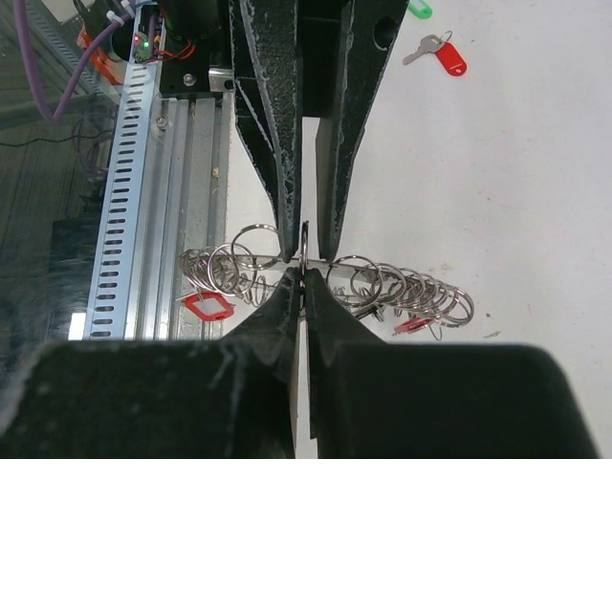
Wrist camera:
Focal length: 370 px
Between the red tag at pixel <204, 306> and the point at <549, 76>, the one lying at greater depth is the point at <549, 76>.
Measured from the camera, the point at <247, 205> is 0.364 m away.
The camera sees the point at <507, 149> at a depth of 0.369 m.
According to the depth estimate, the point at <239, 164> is 0.378 m from the camera.
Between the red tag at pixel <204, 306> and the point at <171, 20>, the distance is 0.309 m.
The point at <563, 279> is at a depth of 0.326 m.
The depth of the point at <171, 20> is 0.401 m.
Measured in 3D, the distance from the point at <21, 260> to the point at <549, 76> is 0.581 m.
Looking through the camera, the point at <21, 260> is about 0.370 m away.
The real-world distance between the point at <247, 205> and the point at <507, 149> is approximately 0.264 m.
